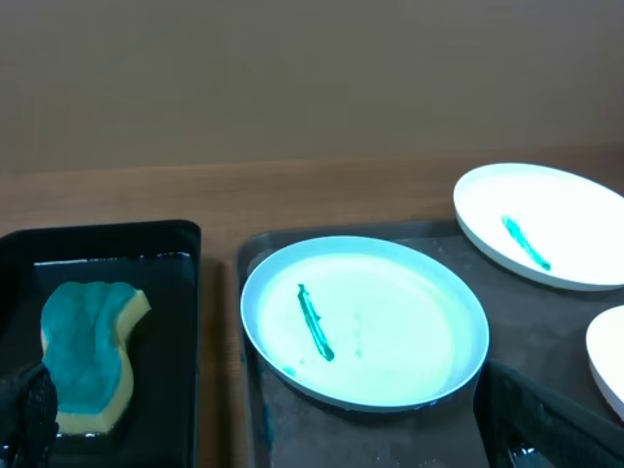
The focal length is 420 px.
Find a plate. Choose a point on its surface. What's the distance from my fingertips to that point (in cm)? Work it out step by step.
Where the fingertips would meet: pixel (262, 384), depth ~ 9.5 cm
Plate: pixel (364, 323), depth ~ 33.6 cm
Ahead = object depth - fingertip depth = 33.6 - 9.5 = 24.1 cm
Right of the fingertips ~ 7.9 cm
Down from the fingertips ~ 3.6 cm
Distance = sqrt(ahead**2 + right**2 + down**2) = sqrt(24.1**2 + 7.9**2 + 3.6**2) = 25.6 cm
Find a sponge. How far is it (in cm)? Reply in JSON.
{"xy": [92, 311], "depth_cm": 31.1}
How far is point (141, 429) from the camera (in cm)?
26.5
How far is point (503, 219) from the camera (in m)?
0.44
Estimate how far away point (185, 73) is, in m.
0.54
